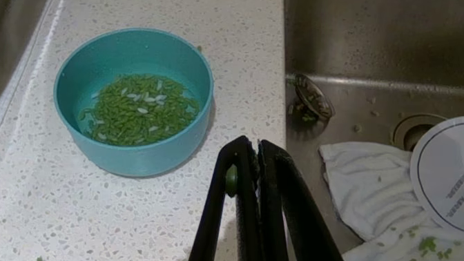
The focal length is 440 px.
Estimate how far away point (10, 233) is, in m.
0.313
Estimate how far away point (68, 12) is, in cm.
42.8
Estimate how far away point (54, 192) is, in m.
0.330
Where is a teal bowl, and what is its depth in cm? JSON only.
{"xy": [135, 50], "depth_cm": 35.9}
